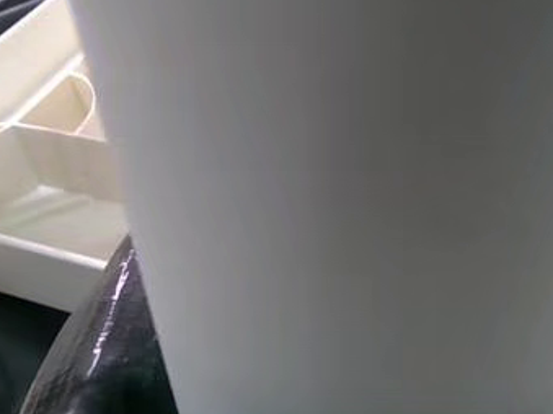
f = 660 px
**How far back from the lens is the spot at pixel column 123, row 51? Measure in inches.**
About 2.0 inches.

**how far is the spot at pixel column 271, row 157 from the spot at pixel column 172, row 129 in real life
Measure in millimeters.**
About 8 millimeters.

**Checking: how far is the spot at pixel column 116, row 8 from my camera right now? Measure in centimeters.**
About 4.8 centimeters.

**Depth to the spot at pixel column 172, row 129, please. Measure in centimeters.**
About 5.1 centimeters.

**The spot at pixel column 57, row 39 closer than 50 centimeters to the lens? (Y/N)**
Y.

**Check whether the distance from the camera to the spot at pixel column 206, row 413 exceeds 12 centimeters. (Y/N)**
N.

